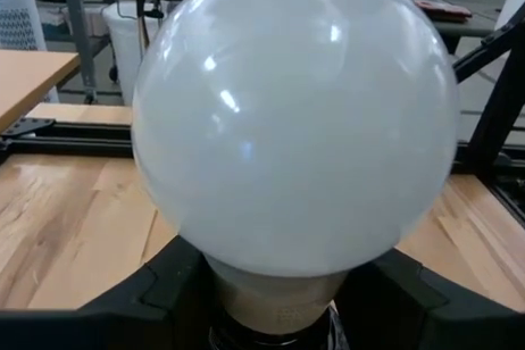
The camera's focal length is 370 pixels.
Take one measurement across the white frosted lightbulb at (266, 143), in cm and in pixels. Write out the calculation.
Actual size ≈ 5.4 cm
Edges: (176, 229), (414, 4)
Apparent size = √((414 − 176)² + (229 − 4)²) = 328 px
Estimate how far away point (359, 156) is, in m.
0.053
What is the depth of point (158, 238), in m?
0.431
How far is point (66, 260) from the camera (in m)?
0.396
